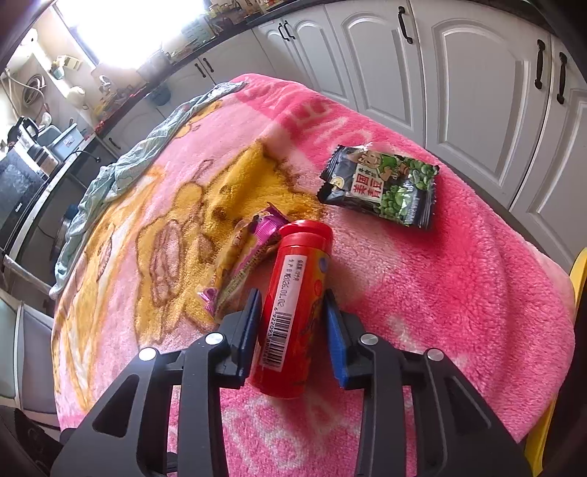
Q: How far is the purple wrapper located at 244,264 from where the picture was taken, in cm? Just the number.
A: 13.8
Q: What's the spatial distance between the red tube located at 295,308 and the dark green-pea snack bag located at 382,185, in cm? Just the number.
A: 9.2
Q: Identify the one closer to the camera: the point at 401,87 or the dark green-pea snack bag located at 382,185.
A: dark green-pea snack bag located at 382,185
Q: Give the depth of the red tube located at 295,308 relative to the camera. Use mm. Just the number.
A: 99
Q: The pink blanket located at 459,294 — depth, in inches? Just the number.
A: 3.5
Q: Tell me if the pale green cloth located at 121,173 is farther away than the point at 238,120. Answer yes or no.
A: Yes.
